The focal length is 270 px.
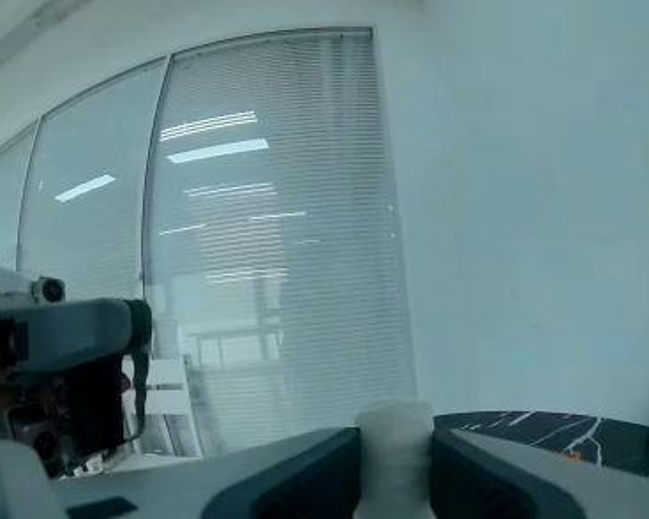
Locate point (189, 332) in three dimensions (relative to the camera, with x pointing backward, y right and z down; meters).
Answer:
(-1.101, -0.582, 0.290)

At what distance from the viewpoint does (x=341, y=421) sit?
987 millimetres

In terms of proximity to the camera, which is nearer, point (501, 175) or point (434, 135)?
point (501, 175)

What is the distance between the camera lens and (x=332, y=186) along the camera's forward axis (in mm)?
1111

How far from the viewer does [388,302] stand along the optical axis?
40.48 inches

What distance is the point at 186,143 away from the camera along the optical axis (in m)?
1.215

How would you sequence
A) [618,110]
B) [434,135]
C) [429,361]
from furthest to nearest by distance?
[434,135]
[429,361]
[618,110]

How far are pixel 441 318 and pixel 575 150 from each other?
0.770 meters

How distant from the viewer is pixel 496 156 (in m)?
0.724

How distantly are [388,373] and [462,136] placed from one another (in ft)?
3.345

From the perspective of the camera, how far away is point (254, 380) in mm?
1047

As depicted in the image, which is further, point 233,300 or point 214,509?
point 233,300

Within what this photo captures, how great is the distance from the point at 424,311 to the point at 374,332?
219mm

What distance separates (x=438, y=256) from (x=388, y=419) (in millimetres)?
1028

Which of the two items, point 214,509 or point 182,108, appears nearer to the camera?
point 214,509

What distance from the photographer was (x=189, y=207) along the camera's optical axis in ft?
3.834

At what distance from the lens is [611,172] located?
0.312 m

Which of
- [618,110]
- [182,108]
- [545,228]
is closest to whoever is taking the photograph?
[618,110]

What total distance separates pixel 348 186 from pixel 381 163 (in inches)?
6.90

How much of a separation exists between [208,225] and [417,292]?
35.71 inches

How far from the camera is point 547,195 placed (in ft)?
1.655

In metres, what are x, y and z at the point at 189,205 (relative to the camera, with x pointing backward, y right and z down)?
(-1.169, -0.589, -0.239)

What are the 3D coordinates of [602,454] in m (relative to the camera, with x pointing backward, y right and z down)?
(-0.189, 0.402, 0.289)
